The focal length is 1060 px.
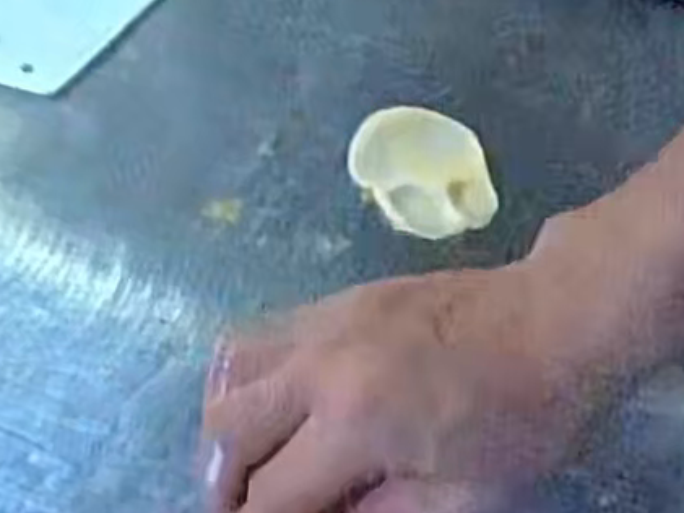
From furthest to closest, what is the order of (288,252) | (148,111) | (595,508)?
(148,111)
(288,252)
(595,508)

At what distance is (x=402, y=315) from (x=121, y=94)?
214mm

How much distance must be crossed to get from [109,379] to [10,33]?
0.603 feet

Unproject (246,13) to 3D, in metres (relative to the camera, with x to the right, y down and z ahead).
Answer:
(-0.046, -0.116, 0.522)

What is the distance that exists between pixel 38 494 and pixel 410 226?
185 mm

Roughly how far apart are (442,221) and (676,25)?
159 millimetres

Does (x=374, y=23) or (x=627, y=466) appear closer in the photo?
(x=627, y=466)

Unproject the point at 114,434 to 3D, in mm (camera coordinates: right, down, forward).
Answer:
(-87, 68, 406)

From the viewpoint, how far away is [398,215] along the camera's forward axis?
45.5 centimetres

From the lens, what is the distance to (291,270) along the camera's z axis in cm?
44.1

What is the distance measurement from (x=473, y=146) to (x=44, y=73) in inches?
7.75

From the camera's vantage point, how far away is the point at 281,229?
44.7 cm

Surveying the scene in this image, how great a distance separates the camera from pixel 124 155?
475 mm

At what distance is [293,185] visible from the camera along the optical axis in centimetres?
46.1

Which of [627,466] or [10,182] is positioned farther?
[10,182]

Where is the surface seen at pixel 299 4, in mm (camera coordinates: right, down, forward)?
(-20, -121, 523)

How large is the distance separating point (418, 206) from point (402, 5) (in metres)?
0.117

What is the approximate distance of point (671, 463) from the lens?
0.391 meters

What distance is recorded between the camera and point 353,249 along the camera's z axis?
44.6cm

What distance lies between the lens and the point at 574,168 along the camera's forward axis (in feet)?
1.549

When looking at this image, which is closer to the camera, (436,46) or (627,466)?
(627,466)

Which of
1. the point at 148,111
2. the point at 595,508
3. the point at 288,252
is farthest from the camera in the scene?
the point at 148,111

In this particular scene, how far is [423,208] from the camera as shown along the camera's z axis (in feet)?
1.496
